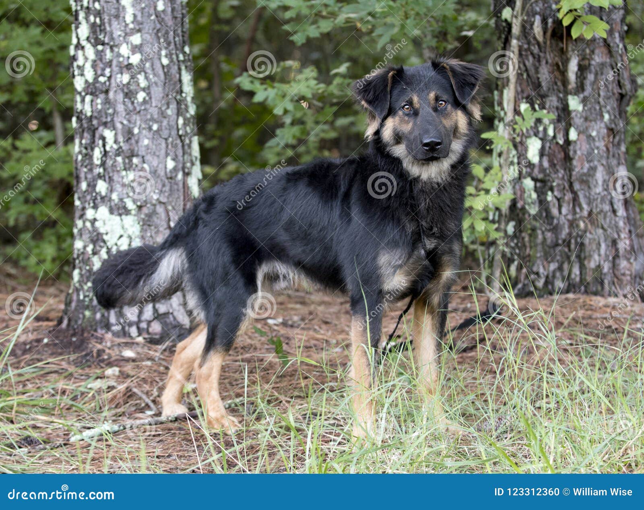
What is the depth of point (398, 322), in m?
7.187
